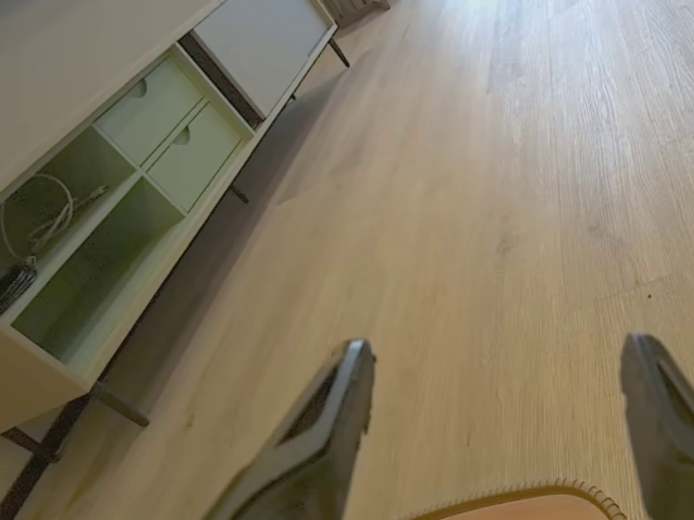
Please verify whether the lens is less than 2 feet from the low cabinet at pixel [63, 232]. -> no
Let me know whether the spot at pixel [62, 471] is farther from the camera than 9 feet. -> no
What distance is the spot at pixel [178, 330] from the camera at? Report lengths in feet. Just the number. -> 5.8
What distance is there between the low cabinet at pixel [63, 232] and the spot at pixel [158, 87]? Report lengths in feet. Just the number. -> 1.6
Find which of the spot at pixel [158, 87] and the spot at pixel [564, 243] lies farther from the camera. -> spot at pixel [158, 87]
